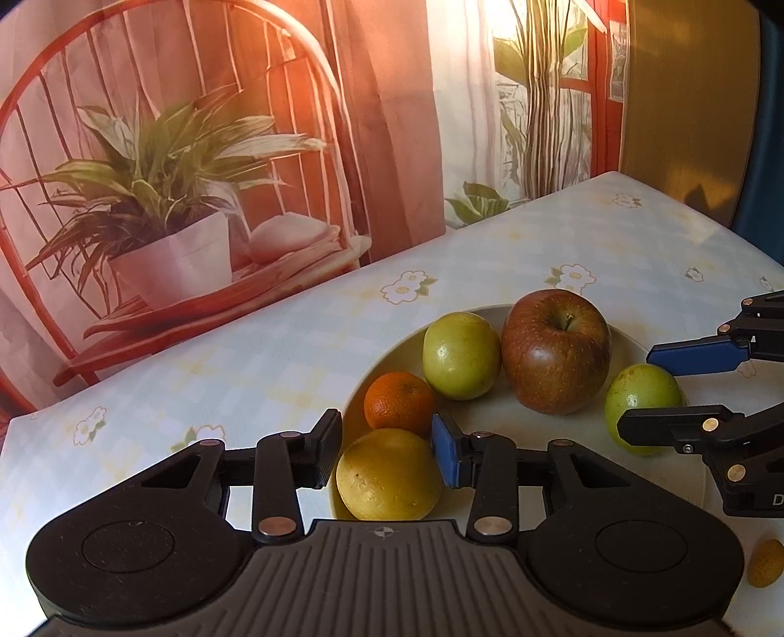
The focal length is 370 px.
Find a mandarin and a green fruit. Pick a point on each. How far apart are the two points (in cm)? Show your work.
Mandarin: pixel (400, 400), depth ≈ 17.8 cm
Green fruit: pixel (461, 355), depth ≈ 18.3 cm
Gap across the image ≈ 3.8 cm
Depth gap = 18.3 - 17.8 = 0.5 cm
Distance = sqrt(gap across the image^2 + depth gap^2) = sqrt(3.8^2 + 0.5^2) = 3.8 cm
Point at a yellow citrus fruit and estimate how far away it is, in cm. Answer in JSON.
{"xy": [390, 476], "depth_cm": 14.1}
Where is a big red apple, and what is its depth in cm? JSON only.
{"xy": [556, 353], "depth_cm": 15.8}
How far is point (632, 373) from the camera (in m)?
0.148
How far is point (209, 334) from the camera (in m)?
0.305
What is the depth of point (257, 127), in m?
0.293
